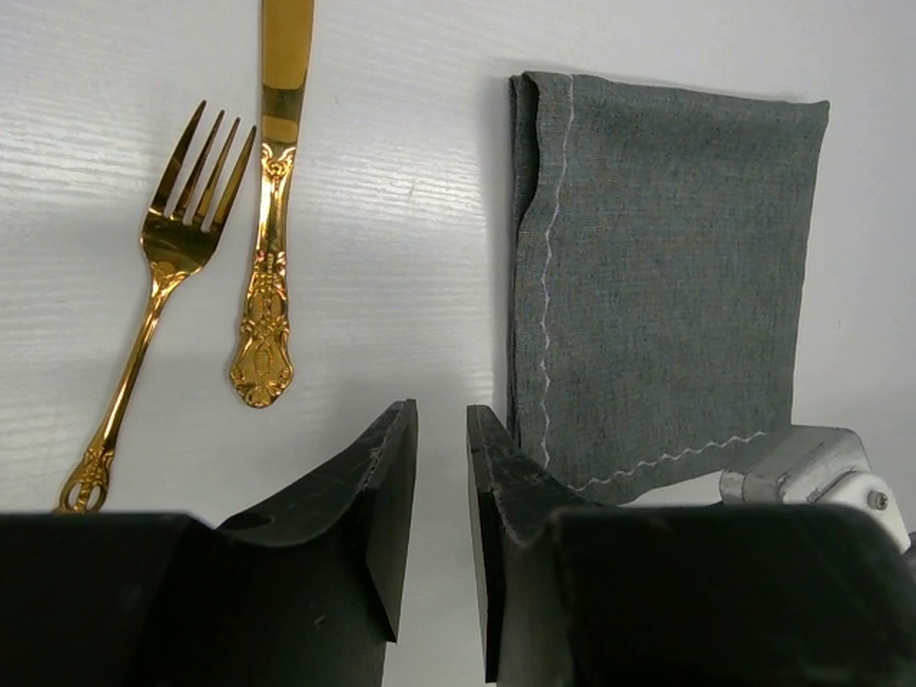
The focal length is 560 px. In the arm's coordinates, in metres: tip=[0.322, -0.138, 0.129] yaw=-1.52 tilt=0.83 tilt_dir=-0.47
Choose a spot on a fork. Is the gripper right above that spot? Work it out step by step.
Fork: at (175, 244)
Where the gripper would land: (322, 342)
Offset right in the picture: about -0.057 m
Offset up in the picture: about 0.045 m
Picture right, in the arm's axes = (cos(yaw), sin(yaw)) = (cos(-1.52), sin(-1.52)) = (0.051, -0.999)
Picture up, in the arm's axes = (-sin(yaw), cos(yaw)) = (0.999, 0.051)
Move = offset right * picture right + offset up * picture up = -0.057 * (0.051, -0.999) + 0.045 * (0.999, 0.051) = (0.042, 0.059) m
New position = tip + move = (0.322, -0.138) + (0.042, 0.059) = (0.364, -0.079) m
Length of the move = sqrt(0.042^2 + 0.059^2) = 0.072 m
Lined up (within 0.02 m)? 0.072 >= 0.02, so no
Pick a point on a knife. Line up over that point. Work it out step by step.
Knife: at (268, 286)
Where the gripper would land: (322, 342)
Offset right in the picture: about -0.023 m
Offset up in the picture: about 0.026 m
Picture right, in the arm's axes = (cos(yaw), sin(yaw)) = (cos(-1.52), sin(-1.52)) = (0.051, -0.999)
Picture up, in the arm's axes = (-sin(yaw), cos(yaw)) = (0.999, 0.051)
Move = offset right * picture right + offset up * picture up = -0.023 * (0.051, -0.999) + 0.026 * (0.999, 0.051) = (0.025, 0.024) m
New position = tip + move = (0.322, -0.138) + (0.025, 0.024) = (0.347, -0.114) m
Length of the move = sqrt(0.025^2 + 0.024^2) = 0.035 m
Already lined up (within 0.02 m)? 0.035 >= 0.02, so no
